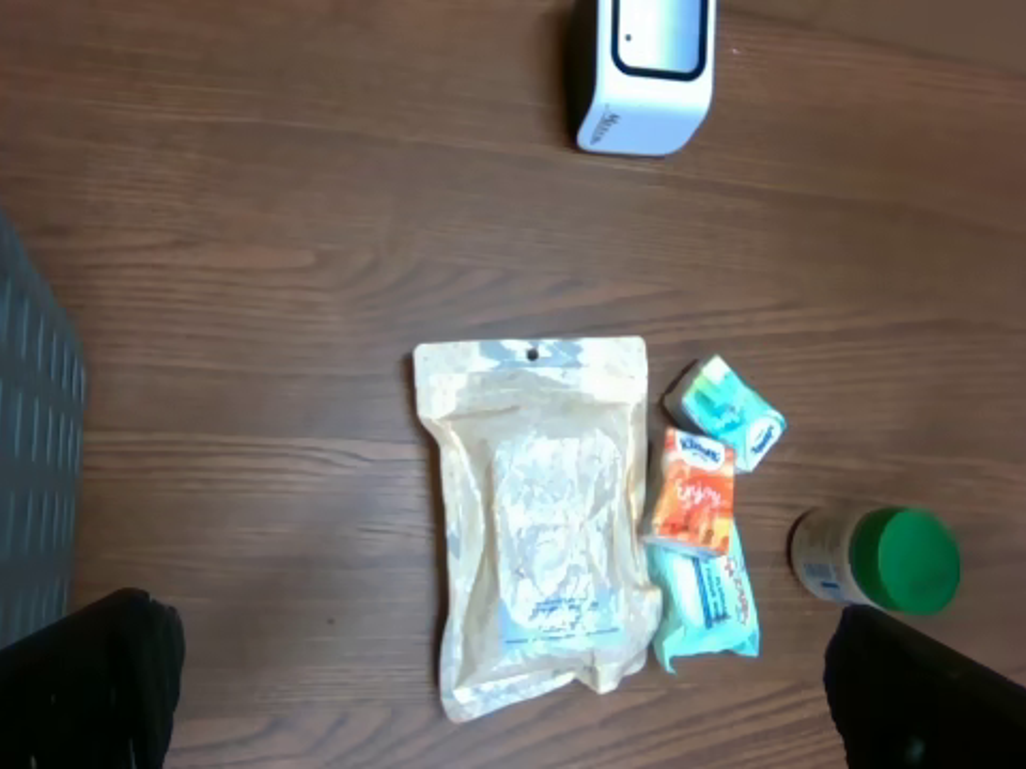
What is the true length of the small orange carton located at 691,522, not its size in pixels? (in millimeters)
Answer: 75 millimeters
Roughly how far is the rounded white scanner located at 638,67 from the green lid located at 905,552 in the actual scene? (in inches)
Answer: 14.2 inches
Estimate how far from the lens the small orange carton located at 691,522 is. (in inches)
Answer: 17.2 inches
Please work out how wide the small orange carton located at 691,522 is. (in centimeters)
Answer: 4.9 centimeters
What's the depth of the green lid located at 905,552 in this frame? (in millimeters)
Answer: 433 millimeters
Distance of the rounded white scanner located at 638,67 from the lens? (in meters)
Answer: 0.467 meters
